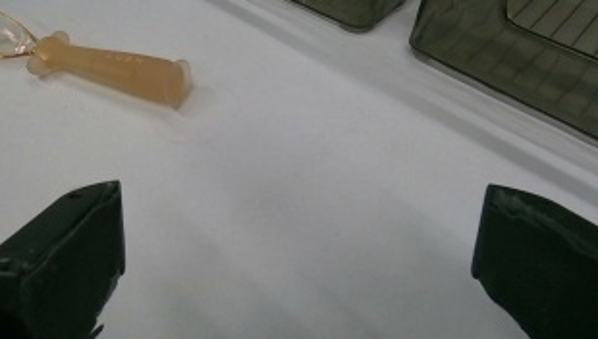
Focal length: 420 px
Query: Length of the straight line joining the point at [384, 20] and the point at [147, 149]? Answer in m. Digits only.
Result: 0.143
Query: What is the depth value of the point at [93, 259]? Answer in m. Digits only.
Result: 0.071
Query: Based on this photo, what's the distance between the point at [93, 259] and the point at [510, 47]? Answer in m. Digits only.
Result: 0.174
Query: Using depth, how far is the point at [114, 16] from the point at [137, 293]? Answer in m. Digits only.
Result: 0.165
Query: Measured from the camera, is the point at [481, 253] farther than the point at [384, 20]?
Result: Nope
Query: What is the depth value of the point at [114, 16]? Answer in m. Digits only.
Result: 0.224
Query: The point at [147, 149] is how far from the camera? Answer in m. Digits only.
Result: 0.166
